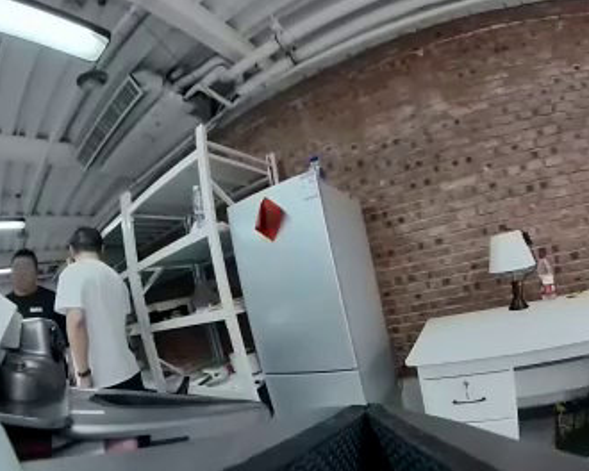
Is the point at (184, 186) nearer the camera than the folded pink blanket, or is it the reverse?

no folded pink blanket in view

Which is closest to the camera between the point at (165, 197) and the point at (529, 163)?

the point at (529, 163)

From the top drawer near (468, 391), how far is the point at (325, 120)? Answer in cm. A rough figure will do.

around 174 cm

